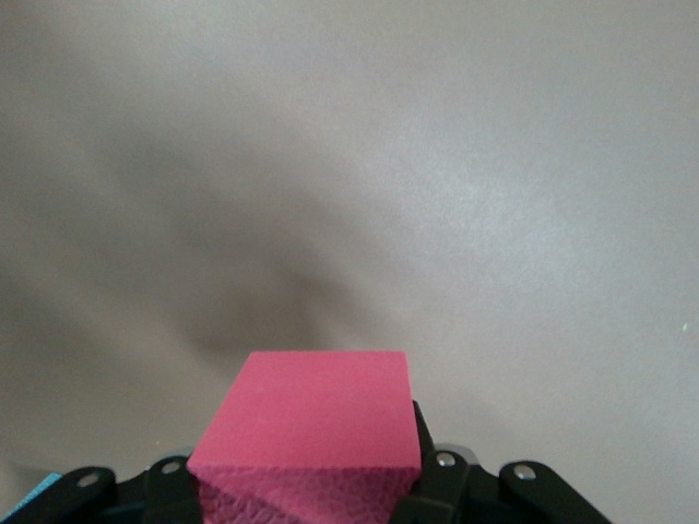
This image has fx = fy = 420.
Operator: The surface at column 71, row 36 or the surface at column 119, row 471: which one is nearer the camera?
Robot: the surface at column 71, row 36
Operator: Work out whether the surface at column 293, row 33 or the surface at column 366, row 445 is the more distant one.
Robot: the surface at column 293, row 33
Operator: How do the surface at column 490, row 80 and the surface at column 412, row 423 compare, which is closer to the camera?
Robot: the surface at column 412, row 423
